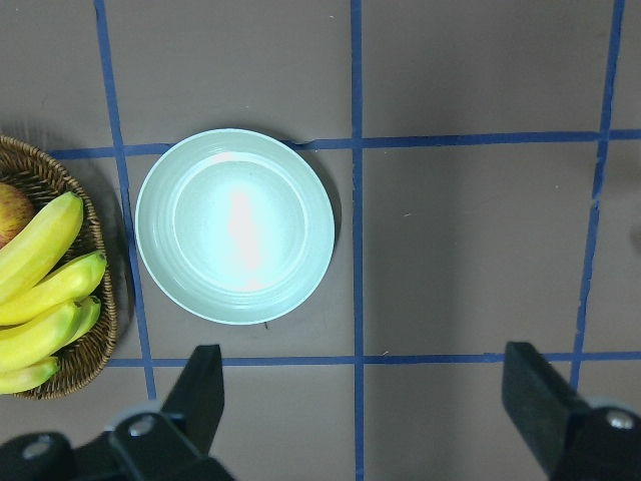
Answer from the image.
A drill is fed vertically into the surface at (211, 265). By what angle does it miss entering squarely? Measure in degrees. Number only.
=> 2
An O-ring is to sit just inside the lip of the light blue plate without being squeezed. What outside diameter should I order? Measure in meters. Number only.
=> 0.18
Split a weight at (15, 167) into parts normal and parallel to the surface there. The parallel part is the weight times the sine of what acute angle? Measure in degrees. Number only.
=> 35
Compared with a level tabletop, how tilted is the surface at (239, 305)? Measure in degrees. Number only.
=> 31
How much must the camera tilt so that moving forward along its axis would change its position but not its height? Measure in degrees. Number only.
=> 75
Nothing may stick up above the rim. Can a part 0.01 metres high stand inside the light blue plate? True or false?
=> True
